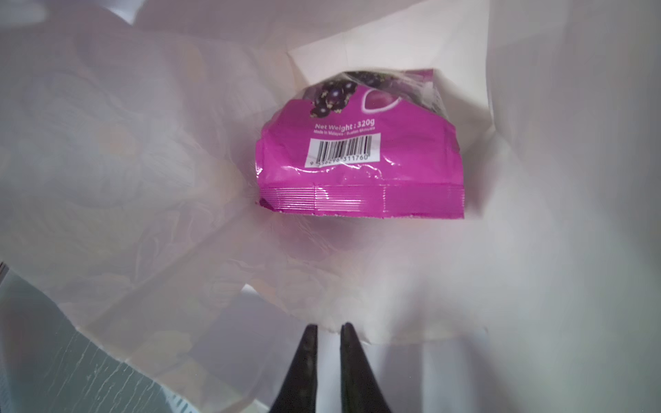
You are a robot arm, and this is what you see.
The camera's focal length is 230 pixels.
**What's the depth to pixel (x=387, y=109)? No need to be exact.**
That's 16 cm.

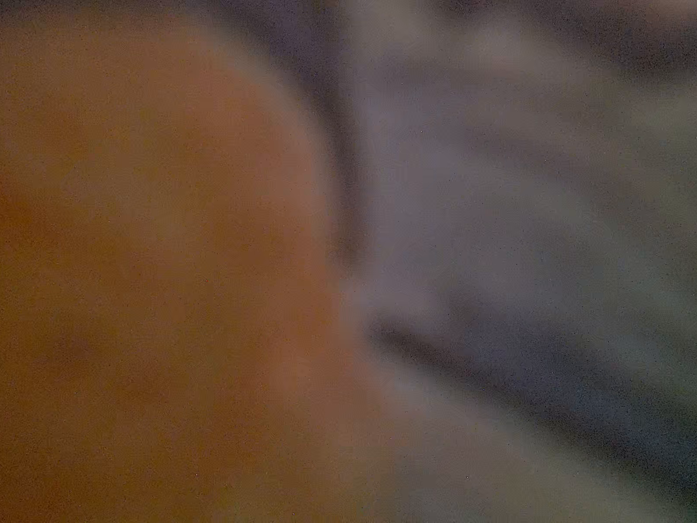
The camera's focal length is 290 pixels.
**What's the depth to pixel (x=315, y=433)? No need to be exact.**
That's 8 cm.

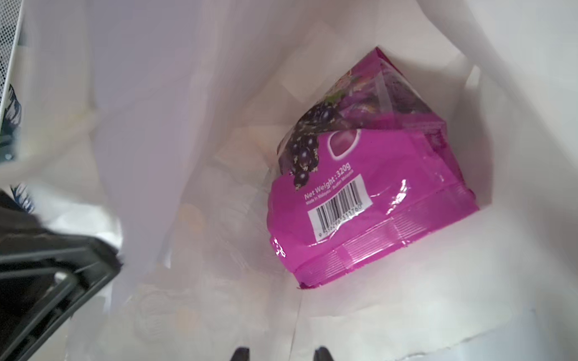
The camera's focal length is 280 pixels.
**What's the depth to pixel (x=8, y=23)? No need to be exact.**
That's 49 cm.

